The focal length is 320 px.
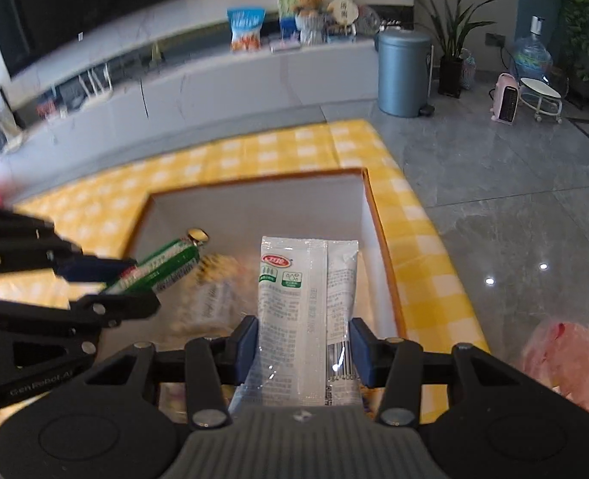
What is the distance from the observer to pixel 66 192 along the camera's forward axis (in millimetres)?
568

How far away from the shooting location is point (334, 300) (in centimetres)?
14.5

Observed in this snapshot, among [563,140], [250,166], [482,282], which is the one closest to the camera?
[250,166]

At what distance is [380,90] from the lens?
1388 millimetres

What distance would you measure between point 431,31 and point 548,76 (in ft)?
2.582

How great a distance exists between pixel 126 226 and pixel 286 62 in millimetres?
1254

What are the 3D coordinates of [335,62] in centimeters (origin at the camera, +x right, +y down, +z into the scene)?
(19.3, -85.7, 138.1)

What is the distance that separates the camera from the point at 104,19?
115.4 cm

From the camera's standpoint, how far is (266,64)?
137.1cm

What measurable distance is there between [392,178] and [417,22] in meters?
1.600

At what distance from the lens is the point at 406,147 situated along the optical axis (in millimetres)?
1210

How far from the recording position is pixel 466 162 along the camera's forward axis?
1.114m

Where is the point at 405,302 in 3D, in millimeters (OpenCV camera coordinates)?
(112, 63, 306)

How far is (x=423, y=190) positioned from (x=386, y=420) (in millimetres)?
1081

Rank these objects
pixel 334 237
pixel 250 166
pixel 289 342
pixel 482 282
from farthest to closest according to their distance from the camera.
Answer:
pixel 482 282, pixel 250 166, pixel 334 237, pixel 289 342

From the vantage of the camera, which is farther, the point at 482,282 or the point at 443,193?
the point at 443,193

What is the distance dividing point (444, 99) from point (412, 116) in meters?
0.331

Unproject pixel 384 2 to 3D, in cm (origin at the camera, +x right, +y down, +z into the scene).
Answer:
(47.1, -129.0, 134.3)

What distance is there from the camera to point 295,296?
14.5 centimetres

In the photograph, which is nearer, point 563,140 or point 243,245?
point 243,245

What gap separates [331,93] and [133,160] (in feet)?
3.467

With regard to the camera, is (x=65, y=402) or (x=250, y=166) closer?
(x=65, y=402)

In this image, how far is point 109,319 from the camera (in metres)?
0.147
